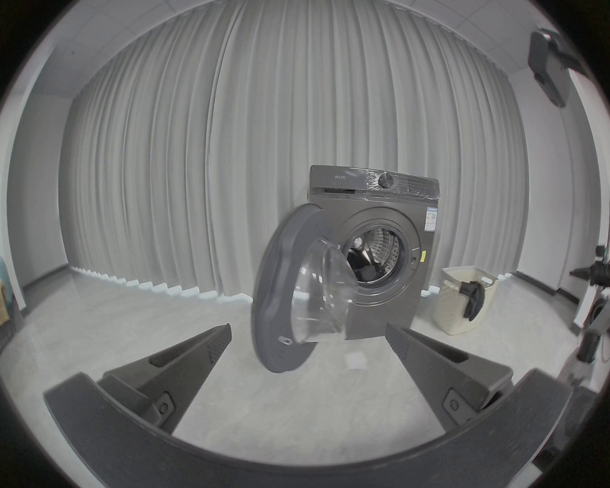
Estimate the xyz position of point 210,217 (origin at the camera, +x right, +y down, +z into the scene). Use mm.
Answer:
(-638, -171, 1007)

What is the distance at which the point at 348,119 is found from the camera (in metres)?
0.94

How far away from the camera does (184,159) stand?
0.91 metres

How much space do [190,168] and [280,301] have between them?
1.15 m

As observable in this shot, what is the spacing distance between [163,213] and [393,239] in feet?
5.04

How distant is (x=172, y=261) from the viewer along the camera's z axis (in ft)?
3.65

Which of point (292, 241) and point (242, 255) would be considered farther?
point (242, 255)

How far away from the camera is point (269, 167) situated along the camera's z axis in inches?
36.93

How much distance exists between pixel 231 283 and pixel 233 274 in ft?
0.24

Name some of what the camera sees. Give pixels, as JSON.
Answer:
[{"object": "machine", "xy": [381, 255]}]

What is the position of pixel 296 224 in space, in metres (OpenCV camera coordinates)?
(-0.016, -0.036, 0.314)

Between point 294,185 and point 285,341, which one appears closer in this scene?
point 285,341

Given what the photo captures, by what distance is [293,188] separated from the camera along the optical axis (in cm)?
103.9

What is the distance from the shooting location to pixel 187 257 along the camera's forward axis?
3.593 feet

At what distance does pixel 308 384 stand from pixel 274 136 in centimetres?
129.1

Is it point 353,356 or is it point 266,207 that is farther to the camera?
point 266,207

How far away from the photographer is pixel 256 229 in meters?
1.03

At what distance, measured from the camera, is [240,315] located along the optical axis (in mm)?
989
